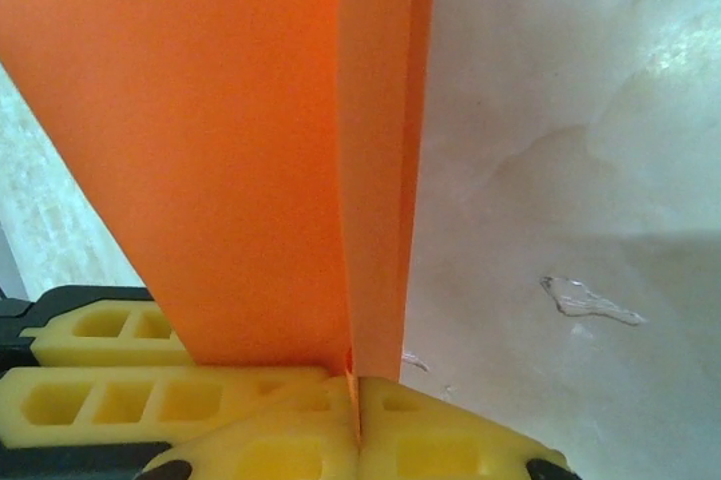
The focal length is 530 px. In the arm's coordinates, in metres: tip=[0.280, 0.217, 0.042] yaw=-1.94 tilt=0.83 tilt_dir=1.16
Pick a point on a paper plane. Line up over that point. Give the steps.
Paper plane: pixel (218, 107)
Going straight down, the gripper lands at: (466, 327)
Gap right in the picture ≈ -0.019 m
Gap up in the picture ≈ 0.052 m
Picture right, in the arm's axes = (cos(yaw), sin(yaw)) = (cos(-1.94), sin(-1.94)) = (-0.361, -0.933)
Picture up, in the arm's axes = (-sin(yaw), cos(yaw)) = (0.933, -0.361)
Move = gap right × picture right + gap up × picture up = -0.019 × (-0.361, -0.933) + 0.052 × (0.933, -0.361) = (0.055, -0.001) m
Goal = tip + move = (0.280, 0.217) + (0.055, -0.001) = (0.335, 0.216) m
Length of the move = √(0.055² + (-0.001)²) = 0.055 m
Lined up before moving (within 0.02 m)? 0.055 ≥ 0.02, so no
